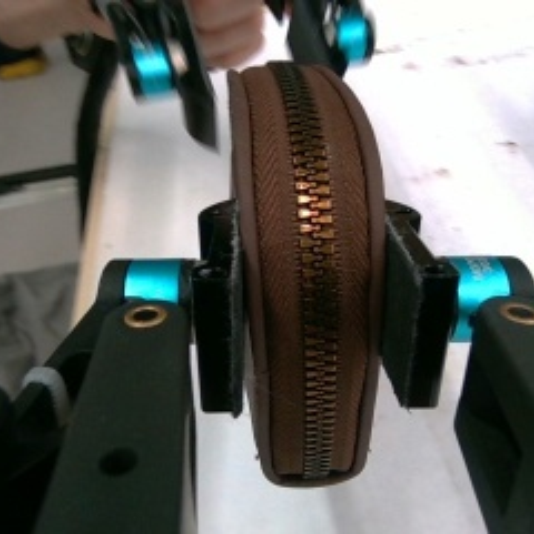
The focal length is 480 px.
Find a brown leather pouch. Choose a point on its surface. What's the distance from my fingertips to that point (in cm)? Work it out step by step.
Where the fingertips would meet: pixel (304, 303), depth ≈ 11.2 cm
Brown leather pouch: pixel (303, 159), depth ≈ 9.5 cm
Forward = object depth - fingertip depth = 9.5 - 11.2 = -1.7 cm
Right of the fingertips ≈ -0.1 cm
Down from the fingertips ≈ -3.0 cm
Distance = sqrt(forward^2 + right^2 + down^2) = sqrt((-1.7)^2 + (-0.1)^2 + (-3.0)^2) = 3.4 cm
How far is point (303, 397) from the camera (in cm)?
10.0
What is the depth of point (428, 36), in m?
0.415
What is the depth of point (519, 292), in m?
0.087
